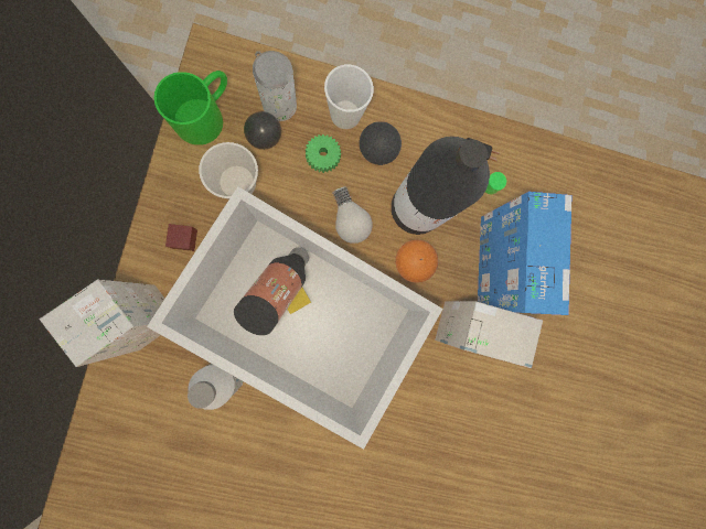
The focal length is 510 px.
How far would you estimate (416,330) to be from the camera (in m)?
0.670

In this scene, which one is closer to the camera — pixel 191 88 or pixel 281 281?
pixel 281 281

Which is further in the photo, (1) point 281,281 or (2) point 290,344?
(2) point 290,344

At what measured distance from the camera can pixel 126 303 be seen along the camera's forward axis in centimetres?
62.6

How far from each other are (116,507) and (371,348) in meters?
0.434

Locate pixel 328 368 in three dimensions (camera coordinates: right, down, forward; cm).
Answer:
(-3.8, 16.3, 80.1)

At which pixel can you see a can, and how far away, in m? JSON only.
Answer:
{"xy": [275, 84], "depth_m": 0.695}

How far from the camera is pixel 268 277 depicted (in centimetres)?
70.2

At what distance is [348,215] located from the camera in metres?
0.771

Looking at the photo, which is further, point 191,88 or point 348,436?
point 191,88

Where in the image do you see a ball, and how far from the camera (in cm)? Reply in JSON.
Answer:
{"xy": [263, 130], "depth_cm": 76.9}

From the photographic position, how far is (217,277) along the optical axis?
0.776 m

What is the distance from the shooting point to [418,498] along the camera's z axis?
0.798m

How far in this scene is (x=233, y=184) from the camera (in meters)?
0.812

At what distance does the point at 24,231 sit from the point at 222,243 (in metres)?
0.485

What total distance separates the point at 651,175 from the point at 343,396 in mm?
651

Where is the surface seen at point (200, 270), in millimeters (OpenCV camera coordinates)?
(-191, 8, 657)

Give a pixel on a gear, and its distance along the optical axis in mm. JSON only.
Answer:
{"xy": [322, 147], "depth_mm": 805}

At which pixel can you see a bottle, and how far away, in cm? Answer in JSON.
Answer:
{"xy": [441, 184], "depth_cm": 57.1}

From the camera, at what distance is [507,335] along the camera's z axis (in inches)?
25.66

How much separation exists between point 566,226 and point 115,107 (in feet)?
3.208
